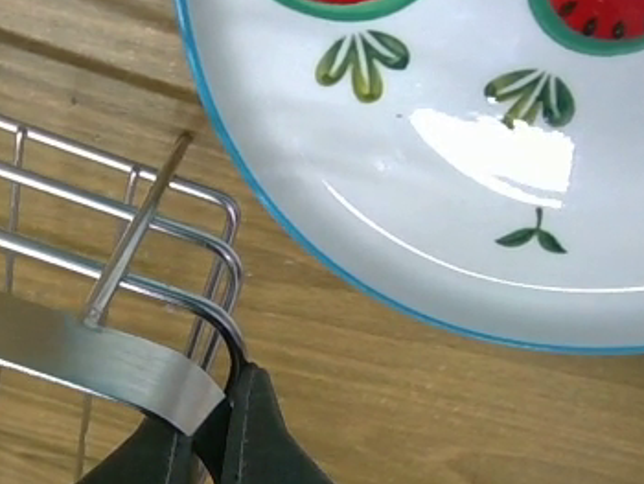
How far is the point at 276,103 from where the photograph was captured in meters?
0.185

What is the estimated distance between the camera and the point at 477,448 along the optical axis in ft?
0.877

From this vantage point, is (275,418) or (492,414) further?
(492,414)

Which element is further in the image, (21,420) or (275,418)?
(21,420)

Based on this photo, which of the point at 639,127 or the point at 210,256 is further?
the point at 210,256

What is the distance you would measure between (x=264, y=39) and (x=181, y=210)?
6.3cm

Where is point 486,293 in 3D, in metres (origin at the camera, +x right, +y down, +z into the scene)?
(0.046, 0.015, 0.211)

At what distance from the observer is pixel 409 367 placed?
0.247 m

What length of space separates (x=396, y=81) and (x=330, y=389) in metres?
0.117

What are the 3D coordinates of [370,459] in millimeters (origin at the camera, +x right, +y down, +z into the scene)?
(18, 83, 276)

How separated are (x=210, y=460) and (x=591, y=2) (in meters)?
0.135

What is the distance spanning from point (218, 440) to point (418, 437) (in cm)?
17.6

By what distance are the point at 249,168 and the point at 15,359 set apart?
9.7 cm

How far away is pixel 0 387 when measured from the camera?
269mm

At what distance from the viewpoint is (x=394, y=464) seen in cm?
27.6

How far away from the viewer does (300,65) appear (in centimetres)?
18.1

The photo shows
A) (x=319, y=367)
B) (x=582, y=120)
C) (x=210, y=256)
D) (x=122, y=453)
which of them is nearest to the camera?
(x=122, y=453)

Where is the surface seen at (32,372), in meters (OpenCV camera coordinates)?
(-0.041, 0.018, 0.097)

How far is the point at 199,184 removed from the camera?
203mm

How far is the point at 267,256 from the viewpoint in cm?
22.5

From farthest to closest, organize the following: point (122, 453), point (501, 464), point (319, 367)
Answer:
1. point (501, 464)
2. point (319, 367)
3. point (122, 453)

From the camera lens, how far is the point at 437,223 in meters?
0.204

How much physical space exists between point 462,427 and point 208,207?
12.3 cm
